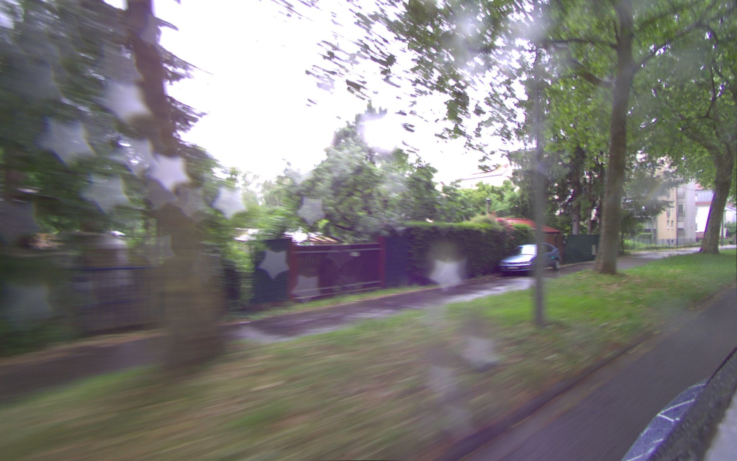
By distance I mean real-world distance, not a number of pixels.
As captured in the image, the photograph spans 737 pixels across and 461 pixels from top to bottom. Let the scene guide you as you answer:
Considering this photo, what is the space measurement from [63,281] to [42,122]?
389cm

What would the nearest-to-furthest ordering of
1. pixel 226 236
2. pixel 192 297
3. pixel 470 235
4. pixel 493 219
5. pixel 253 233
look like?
pixel 192 297
pixel 253 233
pixel 226 236
pixel 470 235
pixel 493 219

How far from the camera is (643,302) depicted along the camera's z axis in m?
6.94

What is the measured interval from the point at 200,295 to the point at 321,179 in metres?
8.35

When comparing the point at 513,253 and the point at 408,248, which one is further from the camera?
the point at 513,253

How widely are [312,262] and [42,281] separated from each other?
22.0 ft

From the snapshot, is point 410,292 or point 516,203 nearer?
point 410,292

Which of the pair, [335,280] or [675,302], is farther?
[335,280]

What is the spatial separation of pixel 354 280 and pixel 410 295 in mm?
2785

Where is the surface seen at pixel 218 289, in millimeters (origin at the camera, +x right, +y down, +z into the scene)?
(-3742, 1578, 9871)

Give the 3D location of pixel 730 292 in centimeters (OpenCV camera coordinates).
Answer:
(868, 151, 901)

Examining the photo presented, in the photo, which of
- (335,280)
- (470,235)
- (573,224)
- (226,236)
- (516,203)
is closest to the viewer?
(226,236)

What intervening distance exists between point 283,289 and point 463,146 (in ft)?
22.7

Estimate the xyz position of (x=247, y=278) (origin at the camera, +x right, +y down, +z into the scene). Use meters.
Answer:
(-3.26, 1.41, 10.69)

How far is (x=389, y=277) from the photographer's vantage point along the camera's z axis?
14545 millimetres

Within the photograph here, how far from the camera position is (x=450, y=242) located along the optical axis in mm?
16304

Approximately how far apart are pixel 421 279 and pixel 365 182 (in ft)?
14.9

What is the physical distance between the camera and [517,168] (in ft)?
107

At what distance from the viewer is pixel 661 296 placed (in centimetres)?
728

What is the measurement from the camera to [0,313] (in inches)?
271

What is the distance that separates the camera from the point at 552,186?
1162 inches

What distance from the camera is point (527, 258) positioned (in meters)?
17.4

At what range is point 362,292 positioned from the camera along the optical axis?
1234 cm
